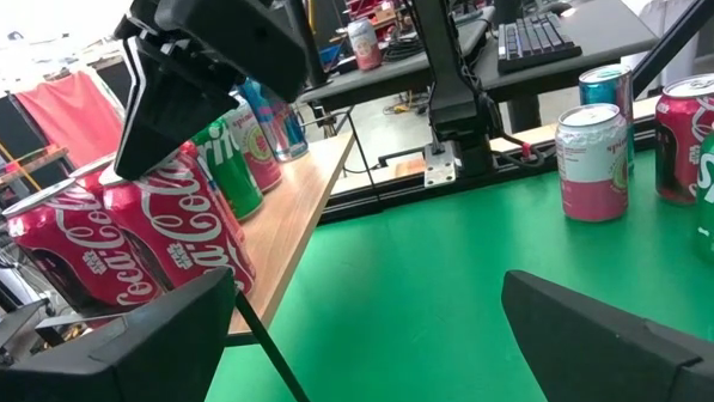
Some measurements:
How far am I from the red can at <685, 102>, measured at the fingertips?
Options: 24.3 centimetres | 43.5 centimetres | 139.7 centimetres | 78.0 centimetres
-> 43.5 centimetres
